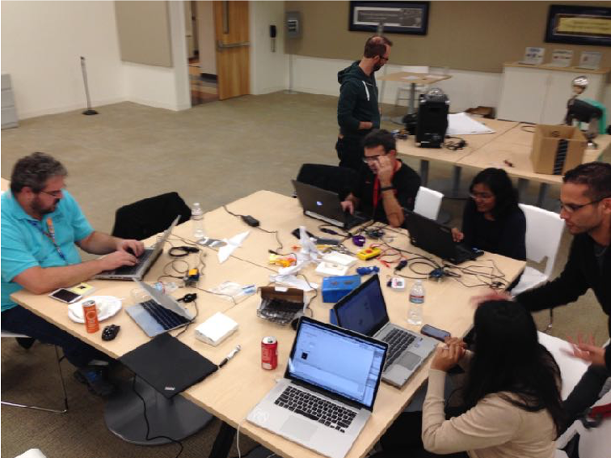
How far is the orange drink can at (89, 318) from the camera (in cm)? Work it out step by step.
Opposite edges: (88, 300), (93, 333)
True size across the view ≈ 12.8 cm
Size in the image = √((93 − 88)² + (333 − 300)²) = 33 px
Focal length ≈ 510 px
Distance from the camera = focal length × true size ÷ size in the image = 510 × 12.8 ÷ 33 = 197.8 cm
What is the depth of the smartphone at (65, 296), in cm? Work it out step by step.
Opposite edges: (49, 295), (81, 296)
True size across the view ≈ 13.7 cm
Size in the image = √((81 − 49)² + (296 − 295)²) = 32 px
Distance from the camera = focal length × true size ÷ size in the image = 510 × 13.7 ÷ 32 = 218.3 cm
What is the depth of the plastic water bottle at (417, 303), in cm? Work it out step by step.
Opposite edges: (418, 280), (413, 325)
True size across the view ≈ 19.3 cm
Size in the image = √((418 − 413)² + (325 − 280)²) = 45 px
Distance from the camera = focal length × true size ÷ size in the image = 510 × 19.3 ÷ 45 = 218.7 cm
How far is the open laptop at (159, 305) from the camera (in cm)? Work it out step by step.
Opposite edges: (136, 280), (187, 325)
True size across the view ≈ 26.6 cm
Size in the image = √((187 − 136)² + (325 − 280)²) = 68 px
Distance from the camera = focal length × true size ÷ size in the image = 510 × 26.6 ÷ 68 = 199.5 cm
